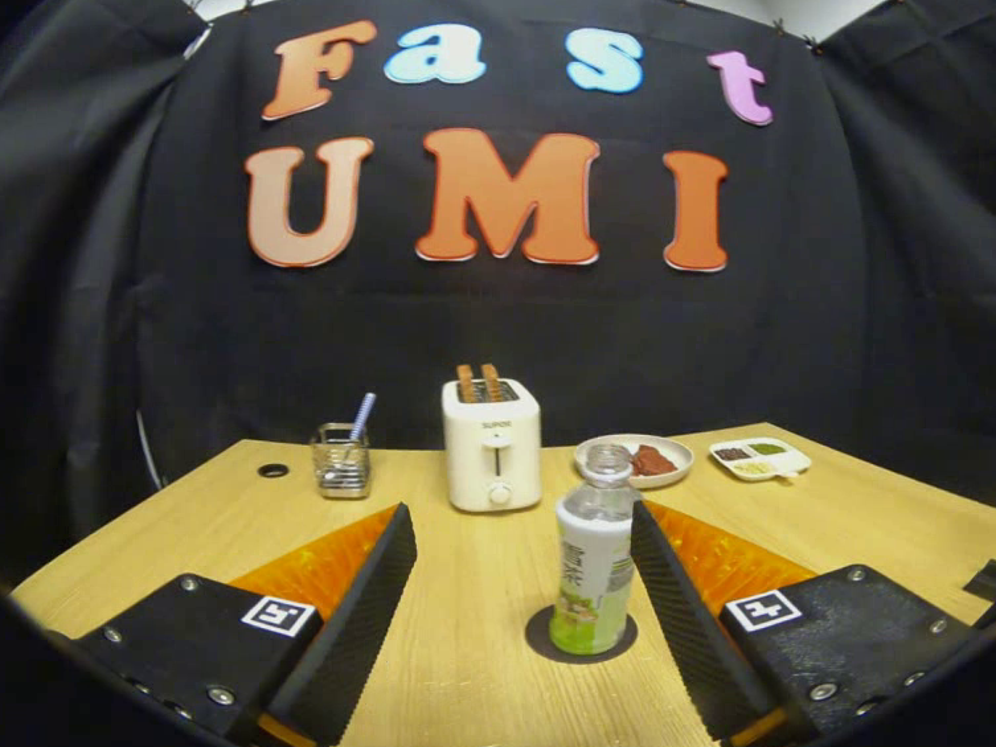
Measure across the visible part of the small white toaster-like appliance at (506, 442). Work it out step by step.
Physical size: about 11.6 cm
Edges: (444, 448), (540, 439)
Size in the image = sqrt((540 - 444)^2 + (448 - 439)^2) = 96 px
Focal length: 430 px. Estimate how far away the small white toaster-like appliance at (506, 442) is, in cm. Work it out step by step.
Depth = focal length * physical size / size in the image = 430 * 11.6 / 96 = 52.0 cm
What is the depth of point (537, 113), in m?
0.833
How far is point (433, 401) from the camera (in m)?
0.819
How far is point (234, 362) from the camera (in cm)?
78.0
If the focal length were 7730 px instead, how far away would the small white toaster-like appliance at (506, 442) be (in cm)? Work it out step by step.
Depth = focal length * physical size / size in the image = 7730 * 11.6 / 96 = 934.0 cm
